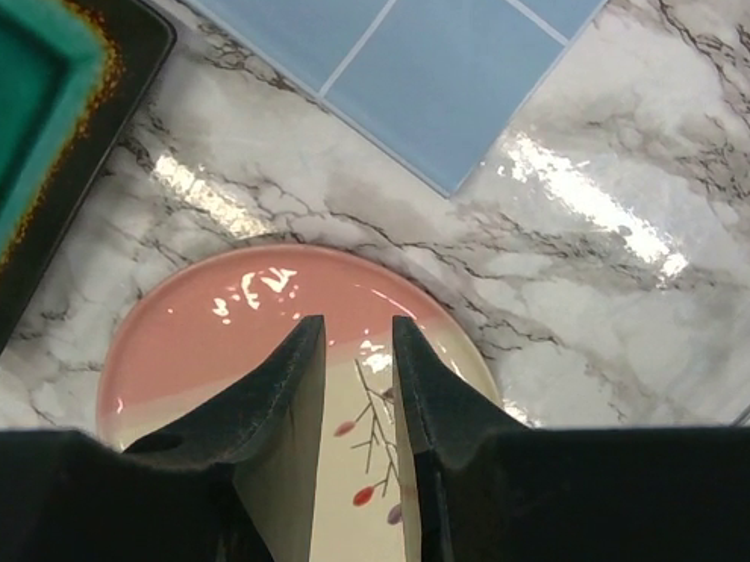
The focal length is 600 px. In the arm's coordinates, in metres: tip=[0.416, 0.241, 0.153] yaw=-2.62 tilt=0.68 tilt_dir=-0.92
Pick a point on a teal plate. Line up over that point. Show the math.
Teal plate: pixel (29, 56)
Where the gripper would land: (397, 240)
Gap right in the picture: about -0.164 m
Gap up in the picture: about 0.085 m
Picture right, in the arm's axes = (cos(yaw), sin(yaw)) = (cos(-2.62), sin(-2.62)) = (-0.867, -0.498)
Picture up, in the arm's axes = (-sin(yaw), cos(yaw)) = (0.498, -0.867)
Move = gap right * picture right + gap up * picture up = -0.164 * (-0.867, -0.498) + 0.085 * (0.498, -0.867) = (0.185, 0.008) m
New position = tip + move = (0.416, 0.241) + (0.185, 0.008) = (0.601, 0.249) m
Length of the move = sqrt(0.185^2 + 0.008^2) = 0.185 m
Lined up already (within 0.02 m)? 0.185 >= 0.02, so no
